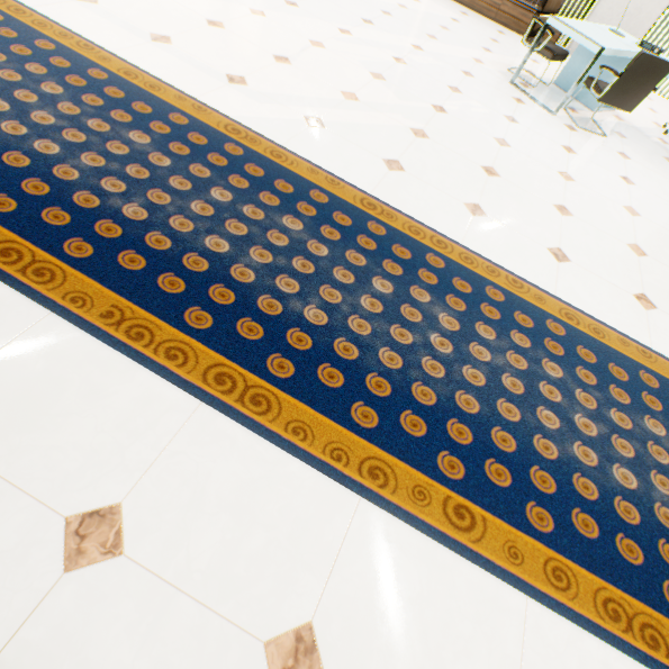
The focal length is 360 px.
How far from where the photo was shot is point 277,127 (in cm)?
279

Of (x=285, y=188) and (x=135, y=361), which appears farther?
(x=285, y=188)

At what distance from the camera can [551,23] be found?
4.47 m

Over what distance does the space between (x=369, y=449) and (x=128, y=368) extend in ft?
3.48

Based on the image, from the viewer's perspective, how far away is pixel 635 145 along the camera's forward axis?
5.07 meters

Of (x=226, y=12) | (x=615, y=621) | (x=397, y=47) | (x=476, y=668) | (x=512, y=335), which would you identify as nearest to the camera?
(x=476, y=668)

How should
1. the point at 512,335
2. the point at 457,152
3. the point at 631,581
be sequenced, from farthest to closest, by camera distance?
the point at 457,152 > the point at 512,335 > the point at 631,581

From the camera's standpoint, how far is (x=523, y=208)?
3165 mm

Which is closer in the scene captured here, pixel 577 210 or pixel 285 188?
pixel 285 188

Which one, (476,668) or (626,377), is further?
(626,377)

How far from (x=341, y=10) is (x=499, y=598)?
20.7 feet

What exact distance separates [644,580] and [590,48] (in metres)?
5.39

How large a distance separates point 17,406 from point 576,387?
2.68 m

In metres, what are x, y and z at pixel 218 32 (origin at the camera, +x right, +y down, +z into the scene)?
(-1.10, -2.86, 3.44)

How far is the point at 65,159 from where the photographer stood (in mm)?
1993

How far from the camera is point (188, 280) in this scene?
5.81ft

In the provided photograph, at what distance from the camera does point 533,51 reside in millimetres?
5082

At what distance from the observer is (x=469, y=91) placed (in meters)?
4.43

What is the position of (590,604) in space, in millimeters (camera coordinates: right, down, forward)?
(1031, 1088, 1447)

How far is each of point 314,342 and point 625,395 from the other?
1930 millimetres

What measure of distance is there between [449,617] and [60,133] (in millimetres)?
3086

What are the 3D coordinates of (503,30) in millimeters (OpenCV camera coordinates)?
(3092, -5568, 6742)

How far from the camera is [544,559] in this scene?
1497mm
